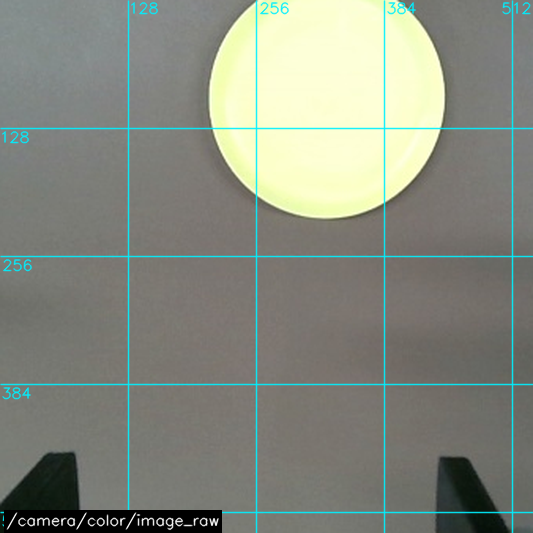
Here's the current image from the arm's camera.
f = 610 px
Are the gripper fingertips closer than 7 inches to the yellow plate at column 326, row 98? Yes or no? No
